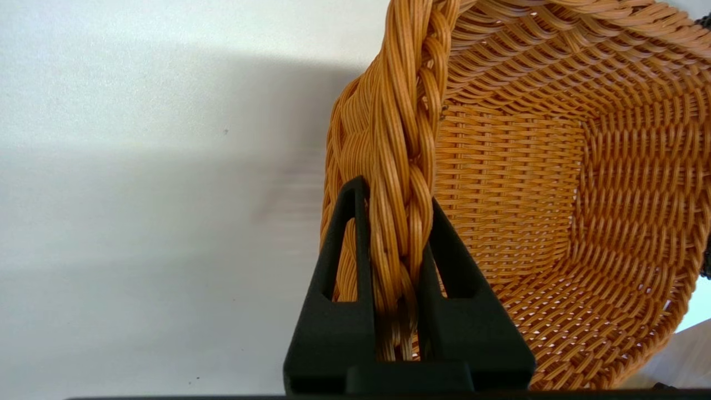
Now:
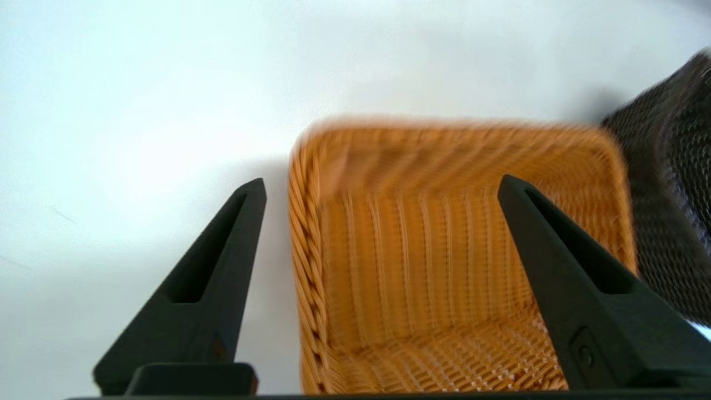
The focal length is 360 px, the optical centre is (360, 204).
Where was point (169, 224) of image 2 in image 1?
[109, 108]
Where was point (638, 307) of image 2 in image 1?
on the gripper
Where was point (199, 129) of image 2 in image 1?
out of view
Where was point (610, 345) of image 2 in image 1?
on the gripper
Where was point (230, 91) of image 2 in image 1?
out of view
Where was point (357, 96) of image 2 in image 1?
out of view
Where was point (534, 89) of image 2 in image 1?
out of view
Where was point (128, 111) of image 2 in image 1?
out of view
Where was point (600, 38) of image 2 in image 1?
out of view
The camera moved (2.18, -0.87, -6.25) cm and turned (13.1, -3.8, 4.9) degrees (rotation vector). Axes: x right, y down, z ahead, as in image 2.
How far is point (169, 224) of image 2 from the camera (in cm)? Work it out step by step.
In image 1: (109, 108)
Lens distortion: small
Without the rotation = (109, 108) rotated by (-13.1, 3.8, -4.9) degrees = (146, 214)
Shift in x = 146 − 169 = -23 px
Pixels from centre = 146 − 360 = -214 px
Depth = (focal length × move right − pixels from centre × move ahead) ÷ shift = (360 × 2.18 − (-214) × (-6.25)) ÷ (-23) = (784.8 − 1337.5) ÷ (-23) = -552.7 ÷ (-23) = 24.0 cm
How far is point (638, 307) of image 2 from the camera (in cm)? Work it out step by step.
In image 1: it moves with the camera, so can't triangulate
Depth by eye ≈ 7.3 cm
